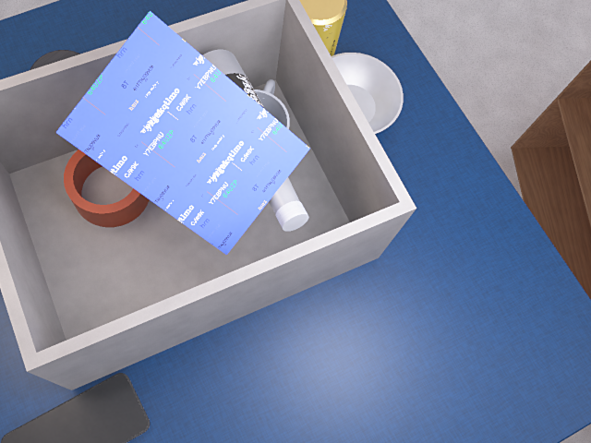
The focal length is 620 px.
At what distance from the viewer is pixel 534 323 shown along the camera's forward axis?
78.4 centimetres

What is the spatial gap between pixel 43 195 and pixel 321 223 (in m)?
0.35

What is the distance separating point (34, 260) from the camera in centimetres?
71.5

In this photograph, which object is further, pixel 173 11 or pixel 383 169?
pixel 173 11

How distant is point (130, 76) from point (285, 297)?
328 mm

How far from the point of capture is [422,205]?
82.6 cm

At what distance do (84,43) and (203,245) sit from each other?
344 mm

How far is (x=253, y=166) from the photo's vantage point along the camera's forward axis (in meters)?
0.63

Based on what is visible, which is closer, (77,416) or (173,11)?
(77,416)

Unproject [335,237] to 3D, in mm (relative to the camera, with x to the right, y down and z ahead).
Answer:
(40, 16, 615)

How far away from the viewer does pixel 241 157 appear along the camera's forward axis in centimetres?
62.4

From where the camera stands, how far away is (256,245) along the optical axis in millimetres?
780

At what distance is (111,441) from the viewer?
0.68 meters

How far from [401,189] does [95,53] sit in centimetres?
35.7

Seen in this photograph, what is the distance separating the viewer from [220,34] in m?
0.72

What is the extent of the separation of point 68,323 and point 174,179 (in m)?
0.25

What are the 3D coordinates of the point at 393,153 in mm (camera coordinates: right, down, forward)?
(133, -92, 849)

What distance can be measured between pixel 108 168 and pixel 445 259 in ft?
1.44

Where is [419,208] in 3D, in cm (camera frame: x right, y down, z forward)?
(16.3, -1.8, 82.4)

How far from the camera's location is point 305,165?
32.50 inches
